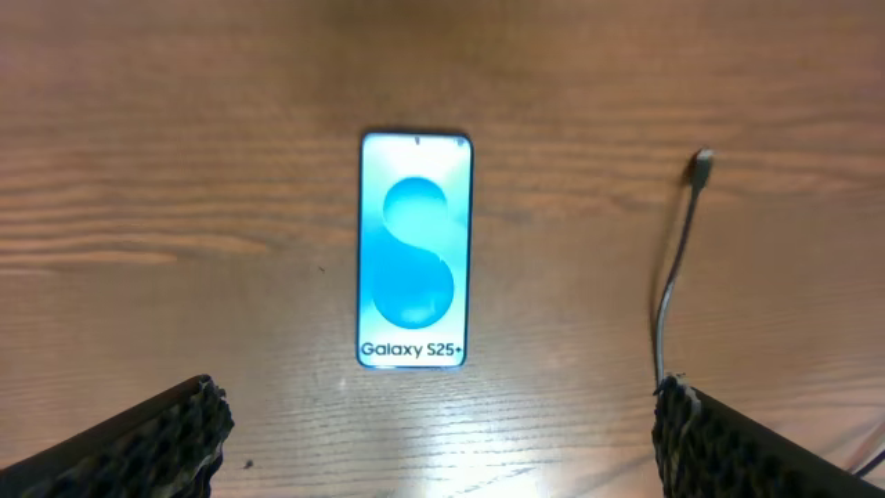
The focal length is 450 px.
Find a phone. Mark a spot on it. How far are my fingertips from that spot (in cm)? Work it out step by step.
Where the fingertips would meet: pixel (441, 408), depth ~ 9.5 cm
Phone: pixel (416, 165), depth ~ 29.5 cm
Ahead = object depth - fingertip depth = 29.5 - 9.5 = 20.0 cm
Right of the fingertips ~ -1.8 cm
Down from the fingertips ~ -8.9 cm
Straight-line distance = sqrt(ahead**2 + right**2 + down**2) = sqrt(20.0**2 + (-1.8)**2 + (-8.9)**2) = 22.0 cm
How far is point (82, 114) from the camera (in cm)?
27.9
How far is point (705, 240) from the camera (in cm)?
33.0
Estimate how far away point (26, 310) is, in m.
0.284
